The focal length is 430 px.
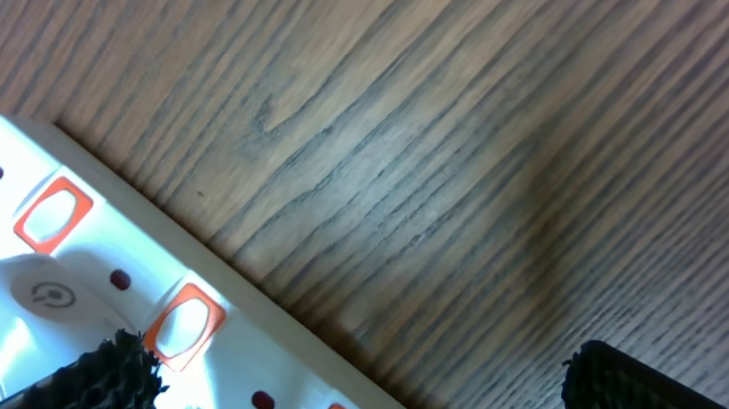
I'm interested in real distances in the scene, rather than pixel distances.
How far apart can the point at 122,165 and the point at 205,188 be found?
34 millimetres

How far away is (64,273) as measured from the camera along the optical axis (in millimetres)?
113

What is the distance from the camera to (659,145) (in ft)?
0.37

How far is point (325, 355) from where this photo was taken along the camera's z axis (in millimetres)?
129

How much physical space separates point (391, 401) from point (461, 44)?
10.8 centimetres

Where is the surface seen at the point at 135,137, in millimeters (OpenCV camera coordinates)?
(-80, -23, 150)

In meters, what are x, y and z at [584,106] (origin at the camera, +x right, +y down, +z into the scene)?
(0.061, -0.027, 0.118)

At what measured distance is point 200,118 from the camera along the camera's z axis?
14.4 cm

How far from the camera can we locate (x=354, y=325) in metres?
0.14

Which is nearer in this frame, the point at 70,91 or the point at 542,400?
the point at 542,400

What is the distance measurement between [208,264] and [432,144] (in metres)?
0.08

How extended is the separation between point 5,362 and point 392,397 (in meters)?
0.10

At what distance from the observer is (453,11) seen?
0.407 ft

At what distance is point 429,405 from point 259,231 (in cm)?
7.7

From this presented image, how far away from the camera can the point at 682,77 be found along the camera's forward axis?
0.11m

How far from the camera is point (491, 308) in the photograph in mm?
126

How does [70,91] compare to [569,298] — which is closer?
[569,298]

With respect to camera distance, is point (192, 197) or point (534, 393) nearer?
point (534, 393)

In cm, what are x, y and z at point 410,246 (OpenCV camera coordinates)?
(1.4, 1.3, 13.0)

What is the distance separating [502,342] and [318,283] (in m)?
0.06

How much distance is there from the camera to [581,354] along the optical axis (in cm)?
9.4
